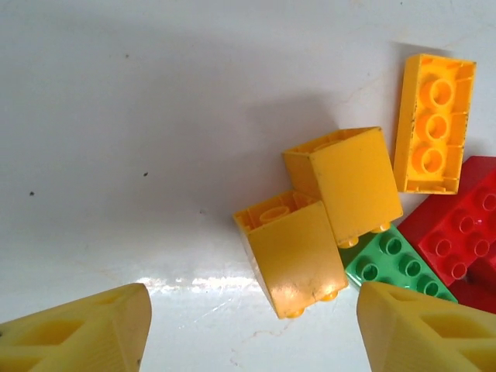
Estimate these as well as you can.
In this photo, would you say the green brick near (383, 257) is down or up from the yellow brick near (438, 83)? Down.
Check this for me: is the yellow brick near (438, 83) narrower than 5.4 centimetres? Yes.
Move the green brick near (383, 257), not the camera: which way, horizontally, gets it centred in the image? Left.
In which direction, left or right, would the yellow brick near (438, 83) need to slide to be horizontally centred in this wrist-camera image? Left.
